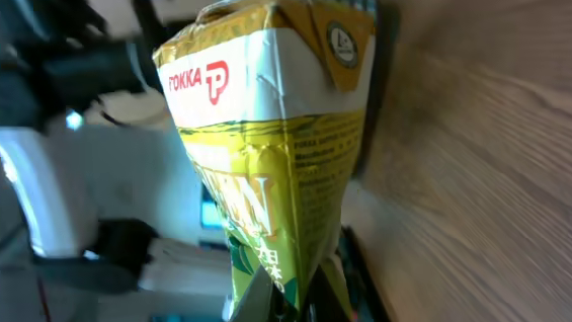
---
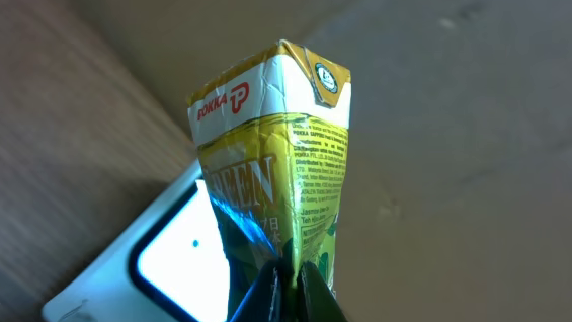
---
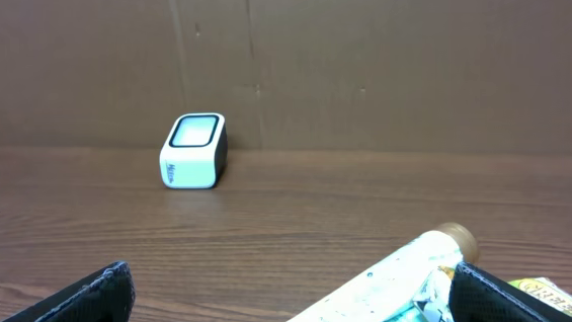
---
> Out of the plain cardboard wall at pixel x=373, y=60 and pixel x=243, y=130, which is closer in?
The plain cardboard wall at pixel x=373, y=60
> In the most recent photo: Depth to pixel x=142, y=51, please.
Approximately 62.3 centimetres
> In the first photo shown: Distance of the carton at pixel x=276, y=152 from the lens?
Approximately 7.0 centimetres
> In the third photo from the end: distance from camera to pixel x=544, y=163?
Approximately 26.3 centimetres
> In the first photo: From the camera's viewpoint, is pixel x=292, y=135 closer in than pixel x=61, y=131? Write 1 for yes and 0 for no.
1
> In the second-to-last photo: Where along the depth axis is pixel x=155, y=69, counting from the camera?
Approximately 28.5 centimetres
